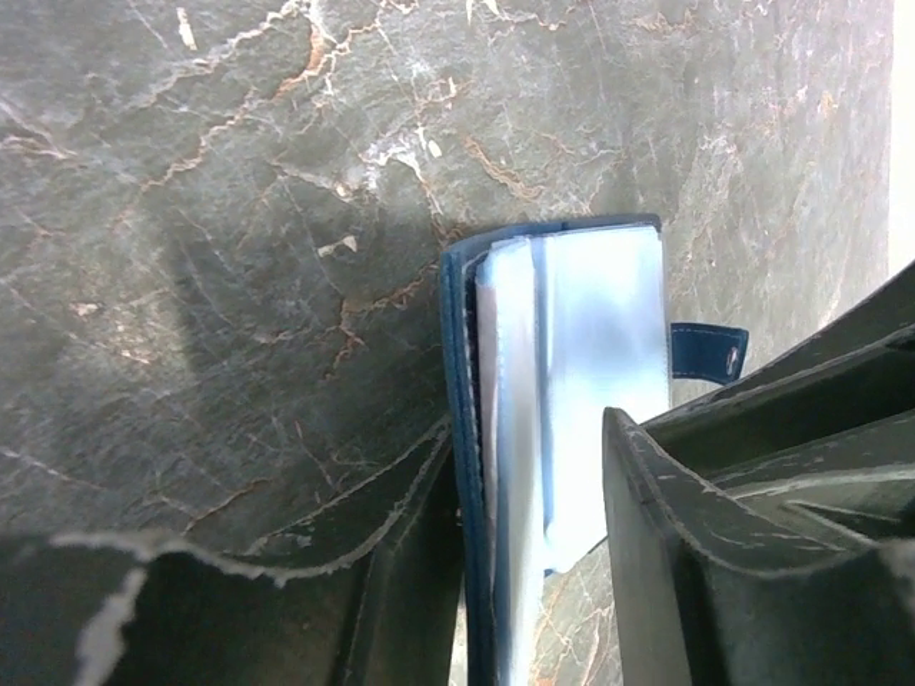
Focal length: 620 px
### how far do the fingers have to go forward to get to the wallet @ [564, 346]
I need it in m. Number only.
0.027

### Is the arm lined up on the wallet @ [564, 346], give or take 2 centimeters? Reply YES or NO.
YES

